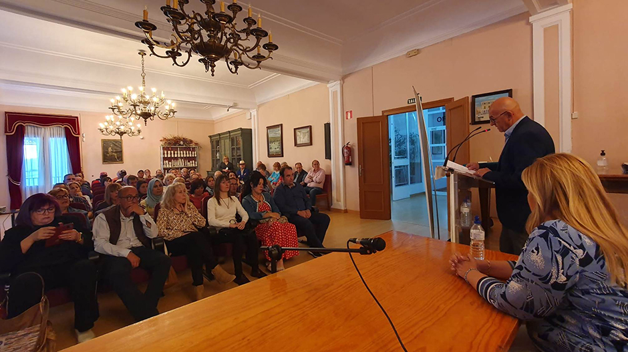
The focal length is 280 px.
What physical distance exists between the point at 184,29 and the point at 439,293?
13.9ft

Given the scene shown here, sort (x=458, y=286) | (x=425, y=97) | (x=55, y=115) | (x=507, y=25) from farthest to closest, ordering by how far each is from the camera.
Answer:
1. (x=55, y=115)
2. (x=425, y=97)
3. (x=507, y=25)
4. (x=458, y=286)

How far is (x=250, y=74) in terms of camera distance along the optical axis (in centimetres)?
664

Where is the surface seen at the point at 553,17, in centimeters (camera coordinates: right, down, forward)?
(281, -186, 325)

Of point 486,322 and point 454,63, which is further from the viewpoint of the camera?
point 454,63

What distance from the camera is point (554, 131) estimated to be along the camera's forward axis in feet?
10.9

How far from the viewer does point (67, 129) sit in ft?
25.4

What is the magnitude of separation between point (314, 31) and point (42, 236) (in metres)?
4.17

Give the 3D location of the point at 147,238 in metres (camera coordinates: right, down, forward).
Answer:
(-1.49, 0.56, 2.48)

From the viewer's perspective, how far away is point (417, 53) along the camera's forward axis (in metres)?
4.61

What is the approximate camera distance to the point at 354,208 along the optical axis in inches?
234

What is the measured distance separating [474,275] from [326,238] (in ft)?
10.7

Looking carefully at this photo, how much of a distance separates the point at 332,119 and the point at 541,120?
3641mm

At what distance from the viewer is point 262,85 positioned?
7.59 m

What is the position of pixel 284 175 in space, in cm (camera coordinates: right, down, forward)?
(-38, -1, 361)

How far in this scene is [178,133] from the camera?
9.91 m

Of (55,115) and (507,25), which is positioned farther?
(55,115)

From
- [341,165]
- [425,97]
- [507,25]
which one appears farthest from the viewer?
[341,165]

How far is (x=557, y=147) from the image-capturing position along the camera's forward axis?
3.35 m

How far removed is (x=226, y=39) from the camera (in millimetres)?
2600

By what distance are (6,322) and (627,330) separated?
7.64ft

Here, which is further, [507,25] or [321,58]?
[321,58]

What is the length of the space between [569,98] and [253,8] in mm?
3992
